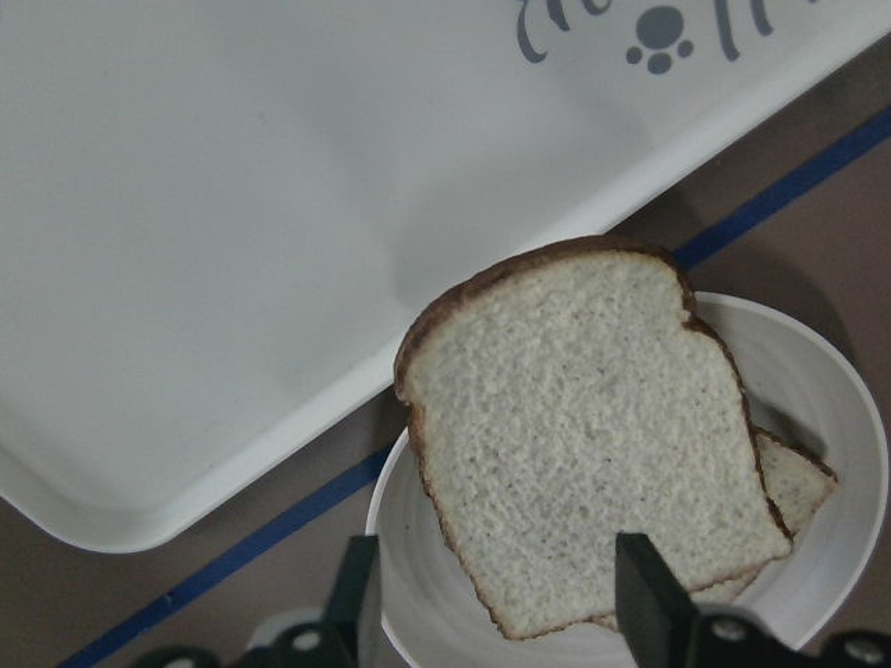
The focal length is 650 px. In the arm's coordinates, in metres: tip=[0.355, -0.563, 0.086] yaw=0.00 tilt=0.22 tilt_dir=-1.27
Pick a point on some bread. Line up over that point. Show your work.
Bread: pixel (574, 397)
Going straight down, the gripper lands at: (476, 474)
Error right in the picture ≈ 0.029 m
Error up in the picture ≈ 0.025 m
Picture right, in the arm's axes = (cos(yaw), sin(yaw)) = (cos(0.00), sin(0.00)) = (1.000, 0.000)
Picture up, in the arm's axes = (-sin(yaw), cos(yaw)) = (0.000, 1.000)
Move = error right × picture right + error up × picture up = 0.029 × (1.000, 0.000) + 0.025 × (0.000, 1.000) = (0.029, 0.025) m
New position = tip + move = (0.355, -0.563) + (0.029, 0.025) = (0.384, -0.538) m
Distance to move = √(0.029² + 0.025²) = 0.038 m
Lined up to begin with (within 0.02 m)? 0.038 ≥ 0.02, so no
